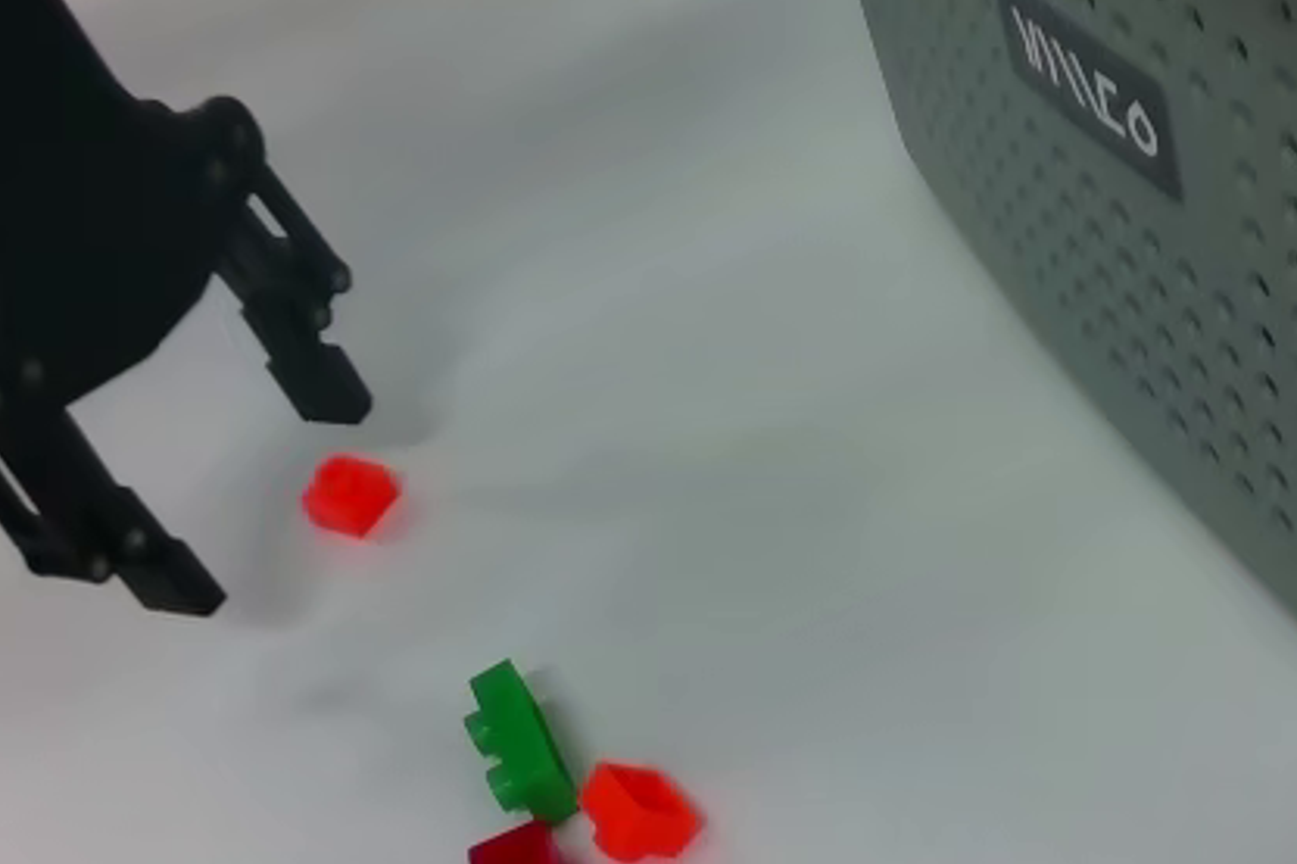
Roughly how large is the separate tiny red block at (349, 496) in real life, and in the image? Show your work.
True size ≈ 1.9 cm
Opposite edges: (309, 483), (392, 510)
Apparent size = sqrt((392 - 309)^2 + (510 - 483)^2) = 87 px
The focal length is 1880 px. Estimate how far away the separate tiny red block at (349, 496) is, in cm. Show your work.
Depth = focal length * true size / apparent size = 1880 * 1.9 / 87 = 41.1 cm
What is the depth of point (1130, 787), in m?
0.325
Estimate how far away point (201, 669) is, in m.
0.417
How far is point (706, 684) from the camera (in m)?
0.369
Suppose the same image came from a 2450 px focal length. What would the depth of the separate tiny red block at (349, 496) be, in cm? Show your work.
Depth = focal length * true size / apparent size = 2450 * 1.9 / 87 = 53.5 cm
